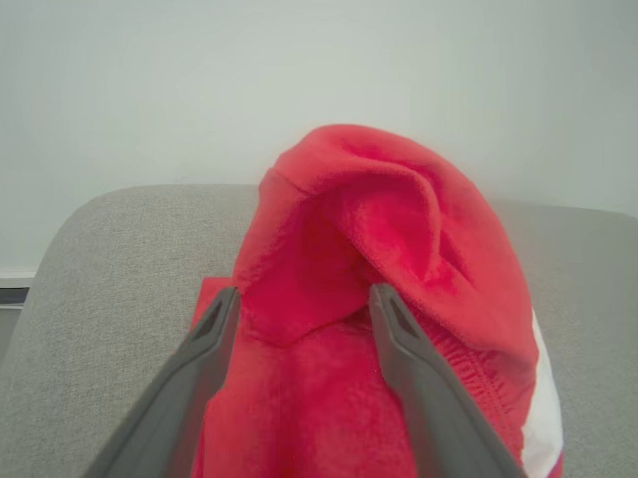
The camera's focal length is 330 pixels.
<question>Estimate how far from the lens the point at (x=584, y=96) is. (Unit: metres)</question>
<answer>About 0.530m from the camera.</answer>
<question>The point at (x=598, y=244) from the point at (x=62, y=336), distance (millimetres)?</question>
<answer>It's about 513mm.</answer>
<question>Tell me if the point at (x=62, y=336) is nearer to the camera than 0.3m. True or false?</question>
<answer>True.</answer>
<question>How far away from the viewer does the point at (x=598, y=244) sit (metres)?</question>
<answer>Roughly 0.368m from the viewpoint.</answer>
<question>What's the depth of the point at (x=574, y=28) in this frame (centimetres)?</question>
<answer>Maybe 46.4cm.</answer>
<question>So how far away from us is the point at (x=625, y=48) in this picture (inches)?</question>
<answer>Estimated at 18.8in.</answer>
